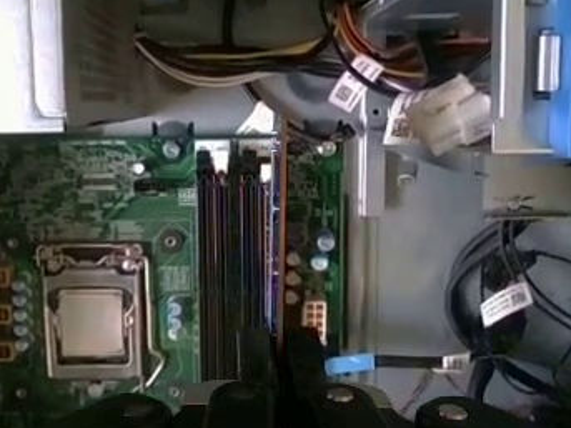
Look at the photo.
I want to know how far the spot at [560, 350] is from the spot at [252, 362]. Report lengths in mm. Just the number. 253
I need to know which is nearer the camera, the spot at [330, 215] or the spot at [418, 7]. spot at [418, 7]
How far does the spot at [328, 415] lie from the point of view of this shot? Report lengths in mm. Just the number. 113
